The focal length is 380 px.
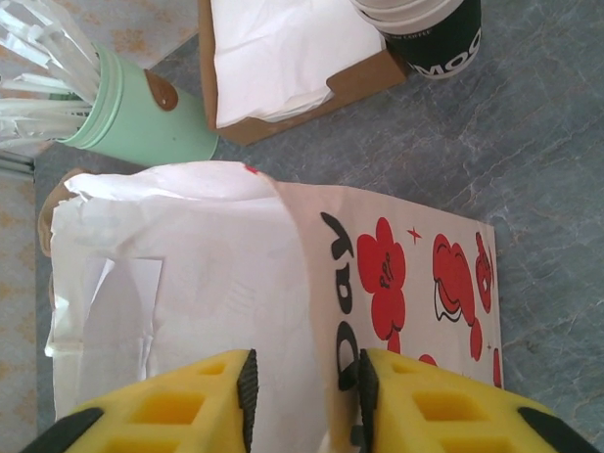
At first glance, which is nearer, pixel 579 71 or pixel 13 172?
pixel 579 71

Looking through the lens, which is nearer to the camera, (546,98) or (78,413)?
(78,413)

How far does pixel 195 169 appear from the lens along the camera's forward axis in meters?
0.127

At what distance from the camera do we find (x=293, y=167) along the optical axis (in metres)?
0.419

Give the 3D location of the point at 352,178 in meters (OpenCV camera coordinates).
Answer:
(0.050, -0.048, 0.379)

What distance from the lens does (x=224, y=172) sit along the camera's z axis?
12.1 cm

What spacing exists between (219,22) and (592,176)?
0.412m

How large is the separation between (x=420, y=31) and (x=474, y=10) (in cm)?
4.8

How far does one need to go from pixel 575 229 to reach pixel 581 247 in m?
0.013

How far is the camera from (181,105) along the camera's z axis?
0.438m

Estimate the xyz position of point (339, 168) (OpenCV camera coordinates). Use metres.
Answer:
(0.038, -0.059, 0.389)

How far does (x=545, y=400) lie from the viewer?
0.274m

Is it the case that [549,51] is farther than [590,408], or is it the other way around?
[549,51]

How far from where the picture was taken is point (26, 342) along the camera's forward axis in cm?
72.9

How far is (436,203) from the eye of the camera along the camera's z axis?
0.333 meters

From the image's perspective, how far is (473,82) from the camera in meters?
0.328

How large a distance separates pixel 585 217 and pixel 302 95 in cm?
25.8
